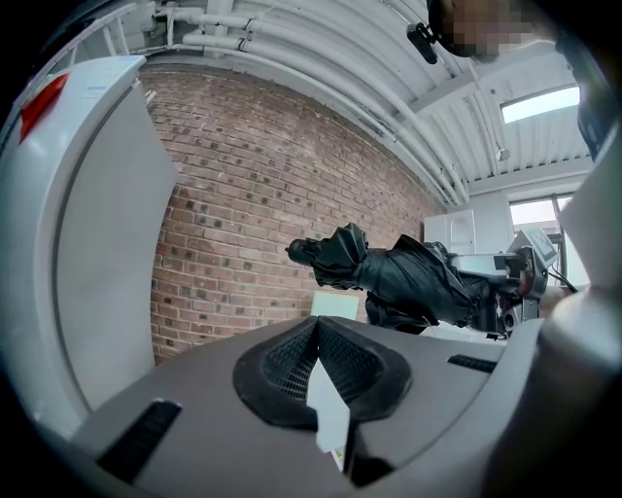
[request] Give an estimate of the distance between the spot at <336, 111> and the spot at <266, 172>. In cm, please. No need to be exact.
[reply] about 95 centimetres
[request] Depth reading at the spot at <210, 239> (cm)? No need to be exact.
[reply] about 62 centimetres
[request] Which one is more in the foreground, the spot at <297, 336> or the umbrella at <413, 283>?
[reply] the spot at <297, 336>
